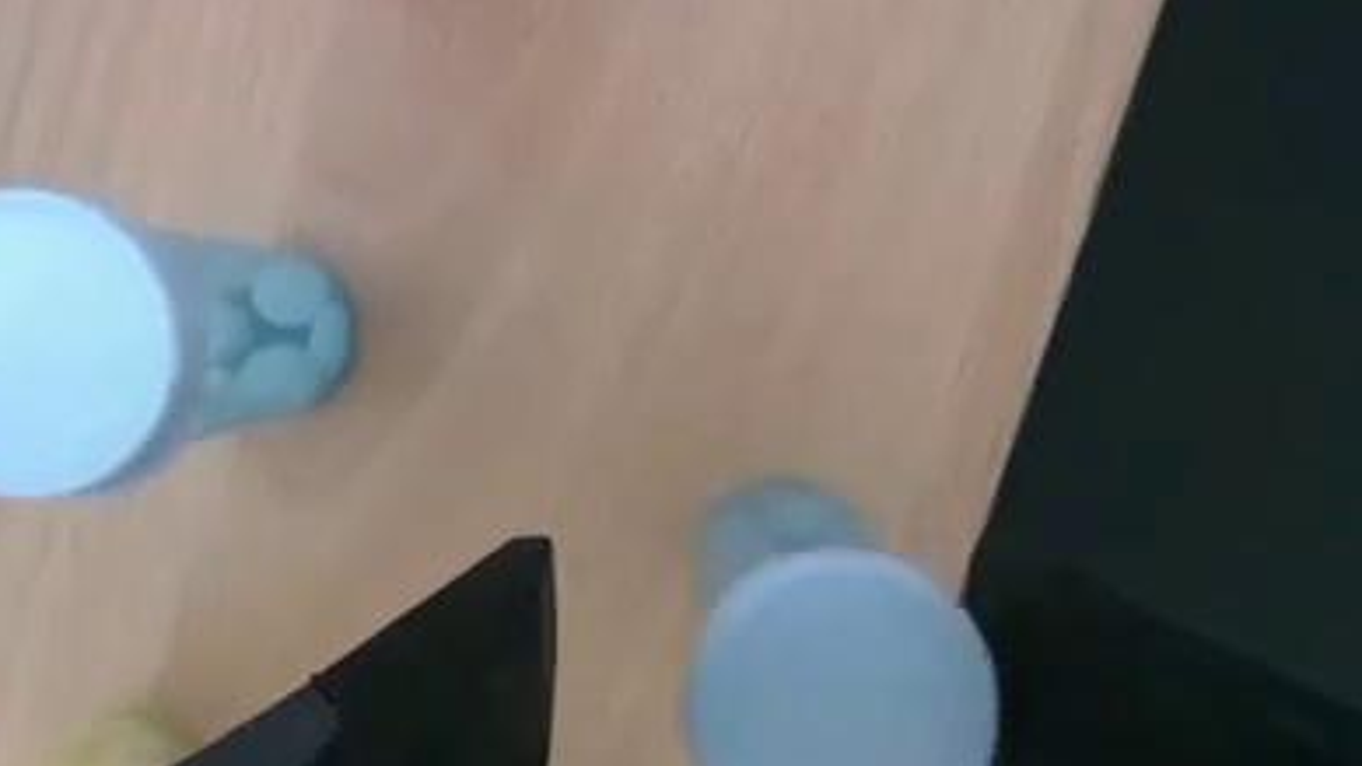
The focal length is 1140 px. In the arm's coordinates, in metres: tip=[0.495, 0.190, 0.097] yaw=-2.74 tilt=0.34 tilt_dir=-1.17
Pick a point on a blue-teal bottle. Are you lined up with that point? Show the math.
Blue-teal bottle: pixel (835, 687)
Going straight down, the gripper lands at: (765, 608)
Gap right in the picture ≈ 0.003 m
Gap up in the picture ≈ -0.001 m
Picture right, in the arm's axes = (cos(yaw), sin(yaw)) = (cos(-2.74), sin(-2.74)) = (-0.920, -0.391)
Picture up, in the arm's axes = (-sin(yaw), cos(yaw)) = (0.391, -0.920)
Move = gap right * picture right + gap up * picture up = 0.003 * (-0.920, -0.391) + (-0.001) * (0.391, -0.920) = (-0.003, 0.000) m
New position = tip + move = (0.495, 0.190) + (-0.003, 0.000) = (0.492, 0.190) m
Distance to move = sqrt((-0.003)^2 + 0.000^2) = 0.003 m
Lined up (within 0.02 m)? 0.003 < 0.02, so yes
